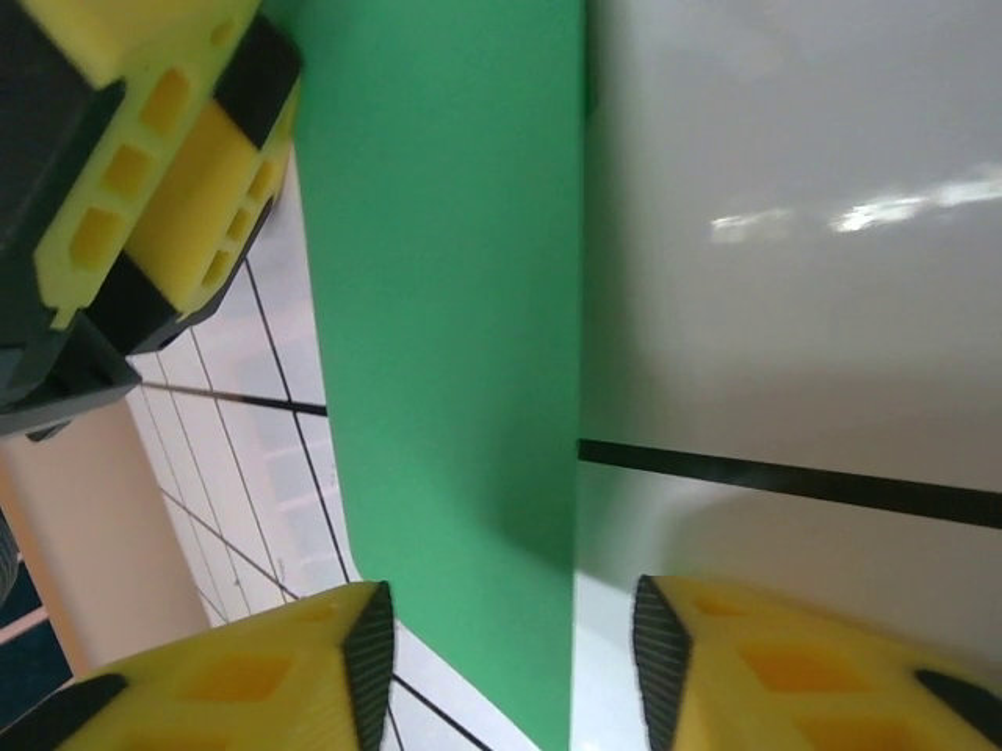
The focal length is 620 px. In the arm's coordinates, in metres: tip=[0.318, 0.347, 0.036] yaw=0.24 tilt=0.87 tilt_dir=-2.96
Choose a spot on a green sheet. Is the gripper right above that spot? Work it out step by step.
Green sheet: pixel (440, 125)
Going straight down, the gripper lands at: (612, 546)
Offset right in the picture ≈ -0.038 m
Offset up in the picture ≈ 0.067 m
Picture right, in the arm's axes = (cos(yaw), sin(yaw)) = (cos(0.24), sin(0.24)) = (0.971, 0.238)
Picture up, in the arm's axes = (-sin(yaw), cos(yaw)) = (-0.238, 0.971)
Move = offset right * picture right + offset up * picture up = -0.038 * (0.971, 0.238) + 0.067 * (-0.238, 0.971) = (-0.053, 0.056) m
New position = tip + move = (0.318, 0.347) + (-0.053, 0.056) = (0.265, 0.403) m
Distance to move = sqrt((-0.053)^2 + 0.056^2) = 0.077 m
Lined up (within 0.02 m)? 0.077 >= 0.02, so no
